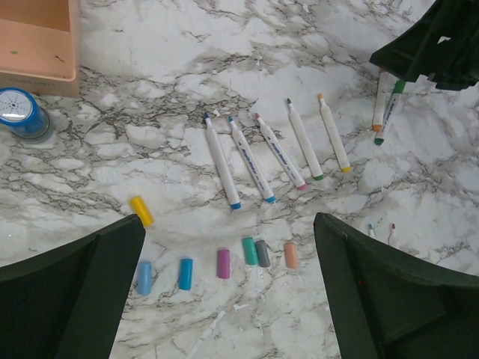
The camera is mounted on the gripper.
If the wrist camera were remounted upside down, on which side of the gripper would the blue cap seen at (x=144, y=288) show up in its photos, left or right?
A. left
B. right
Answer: B
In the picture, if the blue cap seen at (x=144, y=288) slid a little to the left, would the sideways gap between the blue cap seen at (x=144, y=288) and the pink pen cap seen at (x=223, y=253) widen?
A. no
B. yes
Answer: B
